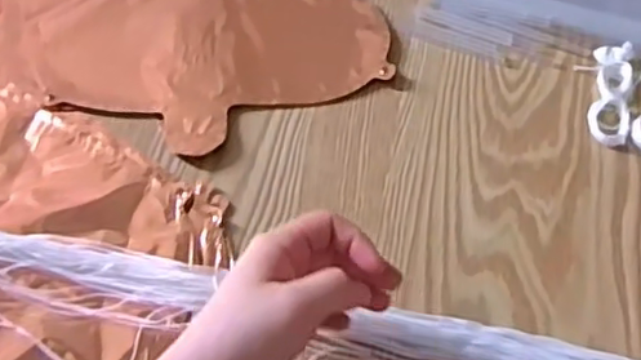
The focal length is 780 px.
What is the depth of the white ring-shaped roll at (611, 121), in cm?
53.0
